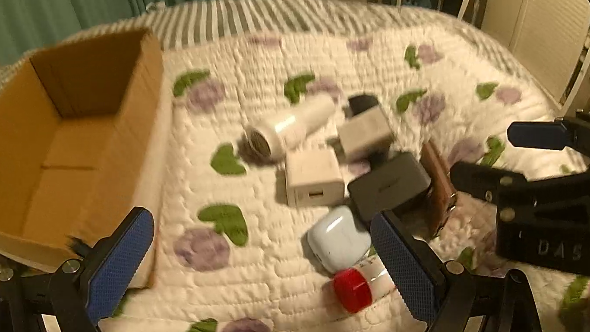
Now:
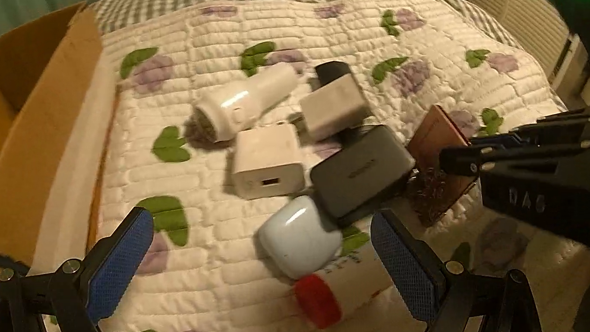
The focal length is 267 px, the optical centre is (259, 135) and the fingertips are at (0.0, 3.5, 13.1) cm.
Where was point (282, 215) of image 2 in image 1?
[324, 221]
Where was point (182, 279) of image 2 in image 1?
[242, 273]
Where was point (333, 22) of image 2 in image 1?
[363, 55]
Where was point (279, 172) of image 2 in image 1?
[324, 187]
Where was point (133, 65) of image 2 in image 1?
[186, 85]
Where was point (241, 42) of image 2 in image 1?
[284, 71]
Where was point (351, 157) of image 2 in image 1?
[380, 175]
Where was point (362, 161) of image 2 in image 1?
[389, 179]
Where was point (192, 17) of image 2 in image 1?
[240, 45]
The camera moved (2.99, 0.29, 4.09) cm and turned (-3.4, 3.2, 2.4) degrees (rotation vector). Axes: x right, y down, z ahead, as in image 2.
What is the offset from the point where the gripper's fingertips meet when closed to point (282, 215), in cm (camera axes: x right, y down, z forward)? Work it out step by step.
Match in image 1: (324, 221)
Lens distortion: too large to triangulate
Depth: about 16.7 cm
Right of the camera: about 1.5 cm
Down from the camera: about 5.2 cm
Offset = (right, down, depth) - fingertips = (1.5, 5.2, 16.7) - (0.0, 3.5, 13.1) = (1.5, 1.7, 3.6) cm
Is that point where the fingertips would close? no
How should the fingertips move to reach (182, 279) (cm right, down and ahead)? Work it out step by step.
Match in image 1: (242, 273)
Lens distortion: too large to triangulate
Depth: about 15.1 cm
Right of the camera: about -5.0 cm
Down from the camera: about 9.4 cm
Offset = (right, down, depth) - fingertips = (-5.0, 9.4, 15.1) - (0.0, 3.5, 13.1) = (-5.0, 5.9, 2.0) cm
Is that point where the fingertips would close? no
